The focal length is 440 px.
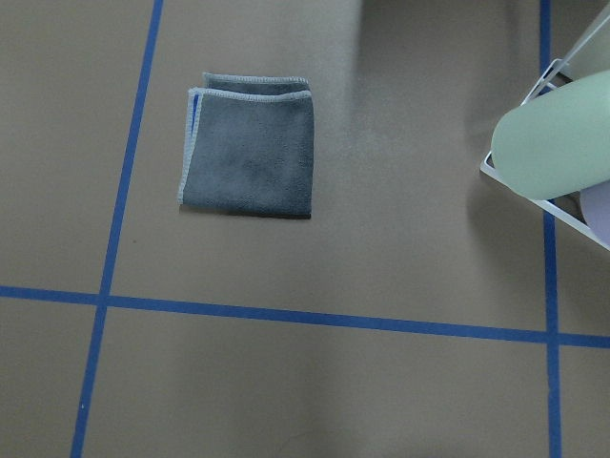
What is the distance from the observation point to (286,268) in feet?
1.320

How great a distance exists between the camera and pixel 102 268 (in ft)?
1.353

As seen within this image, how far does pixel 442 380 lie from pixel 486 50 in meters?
0.318

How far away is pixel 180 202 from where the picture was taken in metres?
0.417

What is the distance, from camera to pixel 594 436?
359mm

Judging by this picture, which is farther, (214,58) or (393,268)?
(214,58)

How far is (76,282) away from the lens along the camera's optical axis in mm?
411

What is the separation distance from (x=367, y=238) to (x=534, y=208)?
6.05 inches

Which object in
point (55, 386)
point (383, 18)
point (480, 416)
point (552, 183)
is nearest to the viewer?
point (552, 183)

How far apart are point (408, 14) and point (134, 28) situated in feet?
0.936

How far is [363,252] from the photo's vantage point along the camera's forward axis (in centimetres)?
40.2

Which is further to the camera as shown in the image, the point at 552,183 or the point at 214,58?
the point at 214,58

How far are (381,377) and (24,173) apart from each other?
39.5 centimetres

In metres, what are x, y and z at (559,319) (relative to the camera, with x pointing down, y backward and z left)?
(0.079, -0.380, -0.218)

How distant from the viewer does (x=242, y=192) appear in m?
0.411

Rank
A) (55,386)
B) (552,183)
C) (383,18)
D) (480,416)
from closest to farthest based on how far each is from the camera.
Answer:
1. (552,183)
2. (480,416)
3. (55,386)
4. (383,18)

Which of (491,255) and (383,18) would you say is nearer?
(491,255)

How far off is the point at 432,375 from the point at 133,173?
333mm

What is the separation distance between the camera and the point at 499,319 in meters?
0.383

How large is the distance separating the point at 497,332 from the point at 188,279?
0.912 feet

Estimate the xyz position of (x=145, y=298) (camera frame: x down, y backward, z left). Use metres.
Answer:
(0.065, -0.404, 0.147)

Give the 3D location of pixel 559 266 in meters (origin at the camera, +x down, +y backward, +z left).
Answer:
(0.035, -0.389, -0.224)

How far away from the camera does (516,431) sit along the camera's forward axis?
1.193 ft
